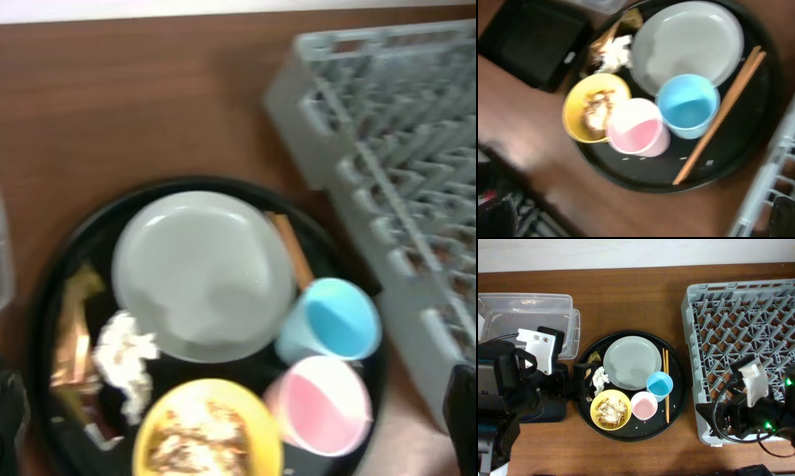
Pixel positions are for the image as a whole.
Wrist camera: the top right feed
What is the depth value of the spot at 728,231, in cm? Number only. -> 35.3
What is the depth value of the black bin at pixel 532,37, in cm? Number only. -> 61.3
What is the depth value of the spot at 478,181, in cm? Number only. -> 43.8
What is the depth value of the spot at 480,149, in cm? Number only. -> 53.3
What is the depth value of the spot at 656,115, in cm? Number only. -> 35.5
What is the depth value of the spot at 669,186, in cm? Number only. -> 39.2
